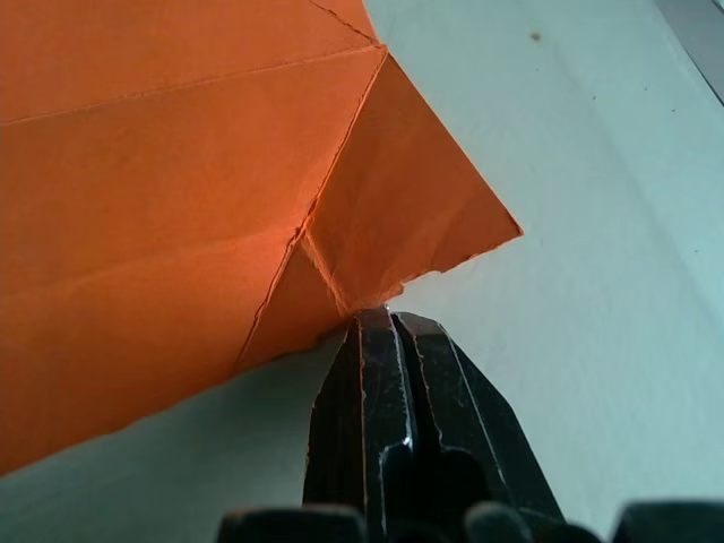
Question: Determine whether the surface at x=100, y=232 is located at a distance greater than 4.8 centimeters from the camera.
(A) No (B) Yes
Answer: (B) Yes

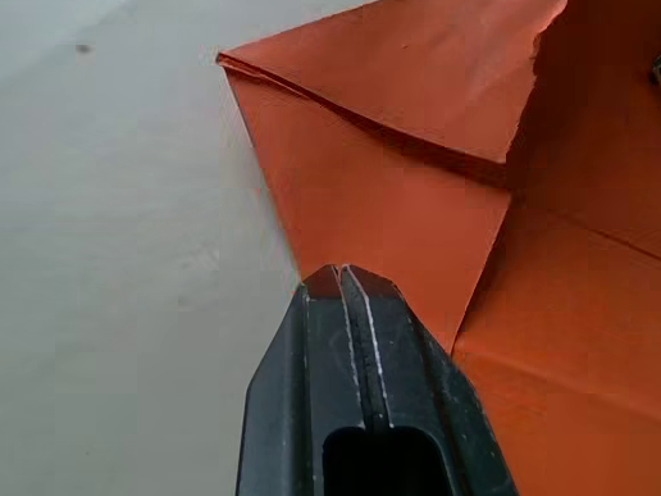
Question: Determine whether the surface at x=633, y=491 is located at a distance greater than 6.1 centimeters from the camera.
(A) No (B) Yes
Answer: (B) Yes

